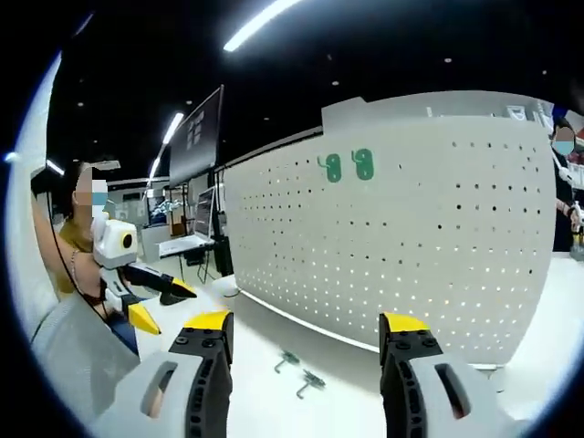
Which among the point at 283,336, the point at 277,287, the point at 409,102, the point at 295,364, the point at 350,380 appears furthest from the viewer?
the point at 409,102

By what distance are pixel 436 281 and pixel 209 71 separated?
282.1 centimetres

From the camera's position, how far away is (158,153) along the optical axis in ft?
11.392

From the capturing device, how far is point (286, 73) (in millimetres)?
2006

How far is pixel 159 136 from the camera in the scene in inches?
111.36

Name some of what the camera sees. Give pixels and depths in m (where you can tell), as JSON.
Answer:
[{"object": "pegboard", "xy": [411, 227], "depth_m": 0.225}, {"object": "mounted hooks", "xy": [334, 168], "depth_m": 0.288}, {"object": "loose hooks", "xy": [312, 378], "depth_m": 0.222}, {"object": "dark monitor", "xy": [194, 138], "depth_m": 0.713}, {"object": "person", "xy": [78, 265]}]

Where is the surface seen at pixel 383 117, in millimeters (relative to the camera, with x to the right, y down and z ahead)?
(1194, -1594, 2367)

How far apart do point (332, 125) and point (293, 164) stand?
2.880 meters

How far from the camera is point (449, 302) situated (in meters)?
0.193

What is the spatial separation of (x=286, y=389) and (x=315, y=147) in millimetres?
390

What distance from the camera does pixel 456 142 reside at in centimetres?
16.5

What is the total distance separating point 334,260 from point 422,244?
0.146 m

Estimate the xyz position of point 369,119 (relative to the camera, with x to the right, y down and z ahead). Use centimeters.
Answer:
(97.0, -155.6, 242.4)

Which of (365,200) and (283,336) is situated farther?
(283,336)

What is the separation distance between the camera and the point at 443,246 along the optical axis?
197 millimetres

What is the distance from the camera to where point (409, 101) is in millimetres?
2063

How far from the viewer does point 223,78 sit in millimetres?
1925

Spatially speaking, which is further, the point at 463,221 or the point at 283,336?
the point at 283,336
